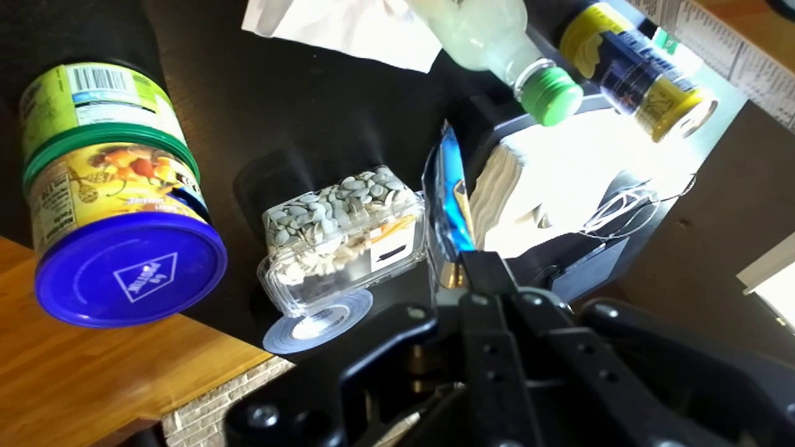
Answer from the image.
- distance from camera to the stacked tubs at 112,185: 223 mm
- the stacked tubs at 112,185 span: 153 mm
